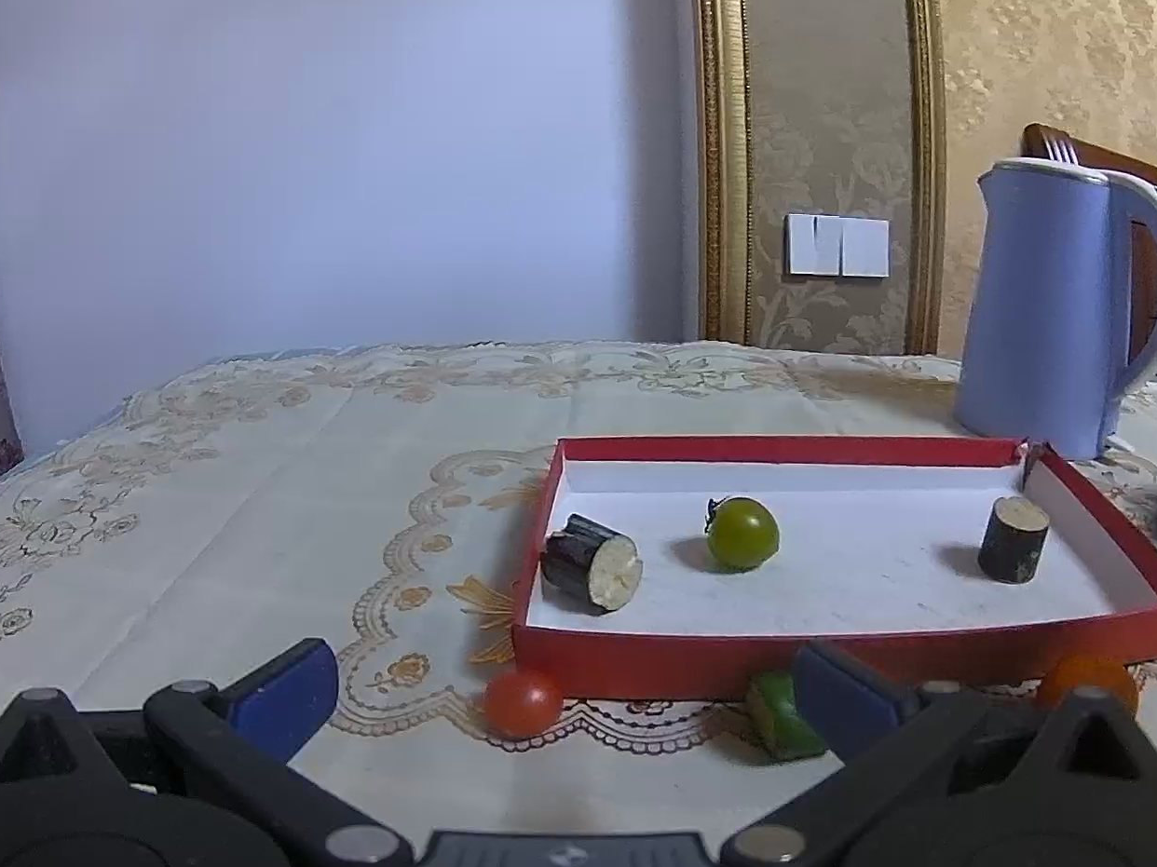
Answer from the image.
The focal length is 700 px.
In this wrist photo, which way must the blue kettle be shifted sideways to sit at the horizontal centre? Left
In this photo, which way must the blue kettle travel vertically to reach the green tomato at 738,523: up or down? Down
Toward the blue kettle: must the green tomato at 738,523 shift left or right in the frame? Right
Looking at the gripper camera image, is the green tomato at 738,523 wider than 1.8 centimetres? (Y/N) Y
